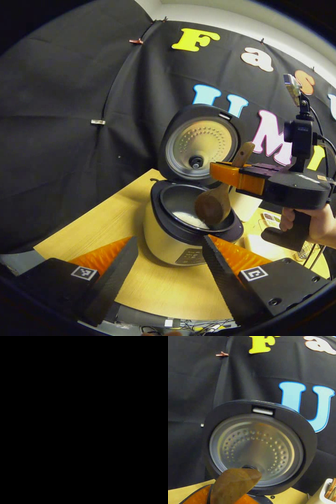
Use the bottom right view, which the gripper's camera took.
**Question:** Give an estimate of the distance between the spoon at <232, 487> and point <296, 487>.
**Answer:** 76.1cm

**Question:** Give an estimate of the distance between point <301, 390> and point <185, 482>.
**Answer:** 143.0cm

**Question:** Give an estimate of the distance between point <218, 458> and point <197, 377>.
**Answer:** 84.4cm

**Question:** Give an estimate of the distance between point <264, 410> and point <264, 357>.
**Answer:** 65.0cm

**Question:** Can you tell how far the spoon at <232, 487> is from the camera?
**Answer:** 7.4cm

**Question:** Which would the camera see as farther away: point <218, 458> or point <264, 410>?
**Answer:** Point <218, 458>

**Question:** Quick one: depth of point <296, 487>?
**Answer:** 60.4cm

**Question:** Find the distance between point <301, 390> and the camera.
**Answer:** 61.5cm

